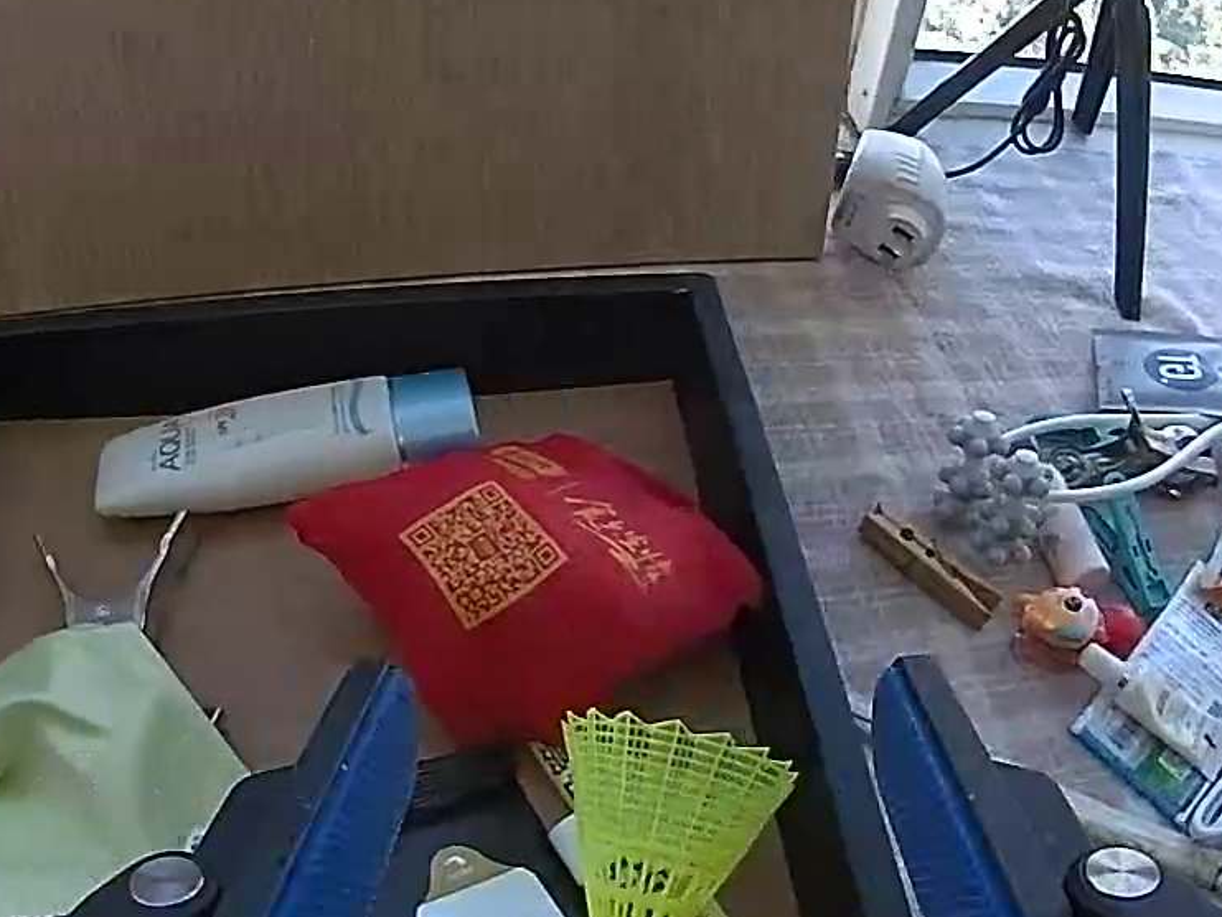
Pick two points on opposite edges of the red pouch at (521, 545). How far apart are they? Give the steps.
Actual size ≈ 9.0 cm
Edge pixels: (449, 448), (627, 687)
Size in the image = √((627 − 449)² + (687 − 448)²) = 298 px
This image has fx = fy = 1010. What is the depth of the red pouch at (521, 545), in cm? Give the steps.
Depth = focal length × actual size / size in the image = 1010 × 9.0 / 298 = 30.5 cm
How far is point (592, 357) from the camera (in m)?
0.395
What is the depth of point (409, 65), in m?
0.383
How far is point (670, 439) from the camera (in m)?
0.390
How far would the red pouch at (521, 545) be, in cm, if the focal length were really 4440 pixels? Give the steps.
Depth = focal length × actual size / size in the image = 4440 × 9.0 / 298 = 134.1 cm
